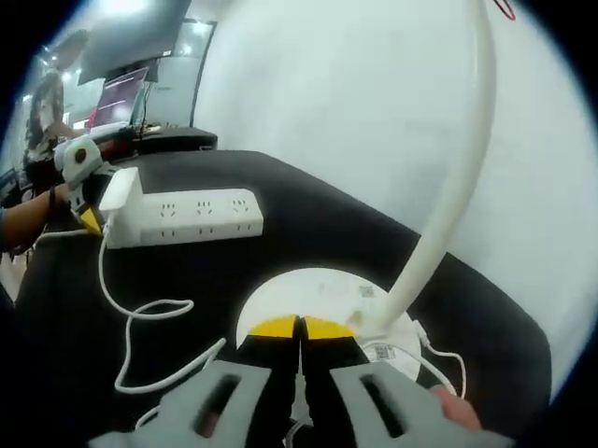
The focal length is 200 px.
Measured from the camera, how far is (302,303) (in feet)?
0.467

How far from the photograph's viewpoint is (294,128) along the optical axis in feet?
1.978

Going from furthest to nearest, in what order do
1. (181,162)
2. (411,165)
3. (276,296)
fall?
(181,162)
(411,165)
(276,296)

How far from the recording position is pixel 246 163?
1.826ft

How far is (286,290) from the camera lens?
151 millimetres

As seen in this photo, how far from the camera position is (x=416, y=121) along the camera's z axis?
31.5 centimetres

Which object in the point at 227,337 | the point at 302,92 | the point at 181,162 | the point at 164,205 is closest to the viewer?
the point at 227,337

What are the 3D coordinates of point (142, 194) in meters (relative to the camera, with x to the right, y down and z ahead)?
(-0.177, -0.035, 0.166)

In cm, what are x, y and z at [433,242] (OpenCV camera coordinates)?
(6.9, 0.9, 8.6)

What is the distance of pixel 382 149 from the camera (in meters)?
0.393

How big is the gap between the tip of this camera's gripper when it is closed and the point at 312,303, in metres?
0.018

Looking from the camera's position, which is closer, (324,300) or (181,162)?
(324,300)

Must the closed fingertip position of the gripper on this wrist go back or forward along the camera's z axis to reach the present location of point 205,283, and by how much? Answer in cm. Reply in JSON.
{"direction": "forward", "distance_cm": 2.5}

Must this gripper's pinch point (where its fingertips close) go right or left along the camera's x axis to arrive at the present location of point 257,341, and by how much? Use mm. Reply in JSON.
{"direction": "left", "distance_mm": 32}

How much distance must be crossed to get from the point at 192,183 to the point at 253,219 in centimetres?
22.6

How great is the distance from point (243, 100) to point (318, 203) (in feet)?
2.812

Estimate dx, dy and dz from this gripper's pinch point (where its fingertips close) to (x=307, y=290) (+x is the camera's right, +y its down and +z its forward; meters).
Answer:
(-0.005, -0.002, 0.028)

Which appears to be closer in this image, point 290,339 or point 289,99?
point 290,339

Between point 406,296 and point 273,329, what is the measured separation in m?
0.081

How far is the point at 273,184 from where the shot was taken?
42.6 centimetres

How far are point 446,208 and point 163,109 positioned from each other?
2.778 metres

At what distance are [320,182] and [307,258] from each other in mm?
342

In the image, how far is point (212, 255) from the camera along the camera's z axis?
0.187 metres

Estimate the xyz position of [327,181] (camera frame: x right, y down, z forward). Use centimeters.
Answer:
(7.5, -12.3, 54.0)

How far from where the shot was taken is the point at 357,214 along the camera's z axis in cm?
36.7

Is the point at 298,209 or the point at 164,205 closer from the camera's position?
the point at 164,205

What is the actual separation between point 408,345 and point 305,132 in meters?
0.602
